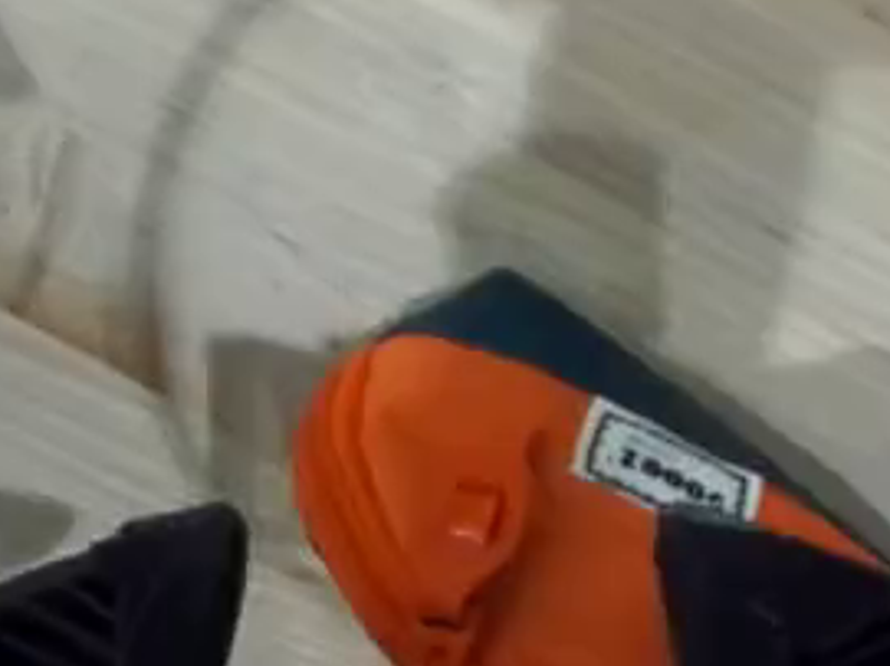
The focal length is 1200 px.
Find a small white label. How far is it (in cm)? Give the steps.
Pixel: (638, 457)
Opposite edges: (582, 433), (749, 517)
Size in the image = √((749 − 582)² + (517 − 433)²) = 187 px
Physical size ≈ 3.7 cm
Depth = focal length × physical size / size in the image = 1200 × 3.7 / 187 = 23.7 cm
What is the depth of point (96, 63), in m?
0.259
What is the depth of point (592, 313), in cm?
26.8
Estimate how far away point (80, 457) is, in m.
0.289
